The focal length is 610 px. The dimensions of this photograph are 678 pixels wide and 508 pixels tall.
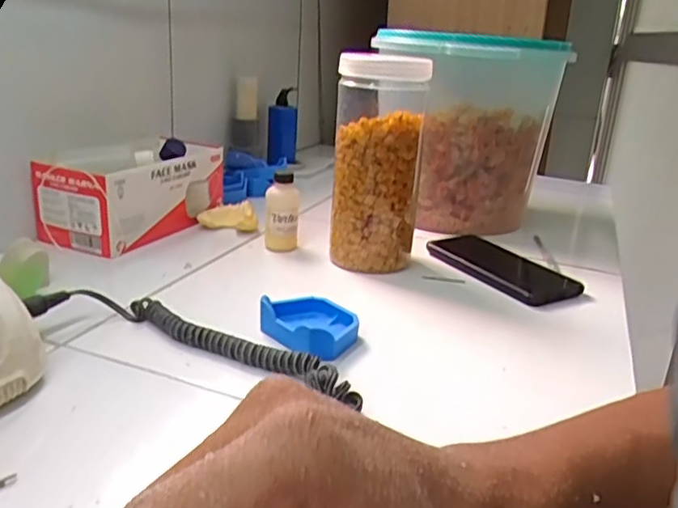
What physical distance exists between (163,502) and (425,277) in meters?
0.48

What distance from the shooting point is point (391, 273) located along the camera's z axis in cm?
62.0

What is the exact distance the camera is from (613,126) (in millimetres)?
2468

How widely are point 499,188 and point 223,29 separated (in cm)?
54.5

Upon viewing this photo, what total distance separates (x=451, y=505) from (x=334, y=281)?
430 millimetres

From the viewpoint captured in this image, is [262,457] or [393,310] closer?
[262,457]

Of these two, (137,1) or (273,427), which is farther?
(137,1)

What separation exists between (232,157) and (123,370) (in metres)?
0.51

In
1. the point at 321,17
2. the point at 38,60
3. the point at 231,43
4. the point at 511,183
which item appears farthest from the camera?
the point at 321,17

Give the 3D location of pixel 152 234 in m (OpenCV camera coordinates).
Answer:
(-0.209, -0.021, 0.681)

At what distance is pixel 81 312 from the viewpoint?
486 millimetres

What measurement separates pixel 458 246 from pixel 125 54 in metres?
0.52

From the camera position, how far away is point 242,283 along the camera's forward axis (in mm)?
668

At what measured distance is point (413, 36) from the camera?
70.6 cm

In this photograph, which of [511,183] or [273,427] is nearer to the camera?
[273,427]

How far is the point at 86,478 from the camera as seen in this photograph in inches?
12.83

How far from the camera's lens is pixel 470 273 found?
63.5 cm

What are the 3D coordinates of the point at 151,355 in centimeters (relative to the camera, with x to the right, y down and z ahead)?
(-13.7, 7.4, 44.5)

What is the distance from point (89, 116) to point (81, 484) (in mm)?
682

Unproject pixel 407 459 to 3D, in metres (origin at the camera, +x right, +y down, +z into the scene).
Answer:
(0.021, 0.064, 0.188)

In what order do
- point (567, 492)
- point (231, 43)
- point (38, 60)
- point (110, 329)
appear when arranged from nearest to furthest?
1. point (567, 492)
2. point (110, 329)
3. point (38, 60)
4. point (231, 43)

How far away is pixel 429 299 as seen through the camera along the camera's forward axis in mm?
579

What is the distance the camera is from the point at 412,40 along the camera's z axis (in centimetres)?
70.8
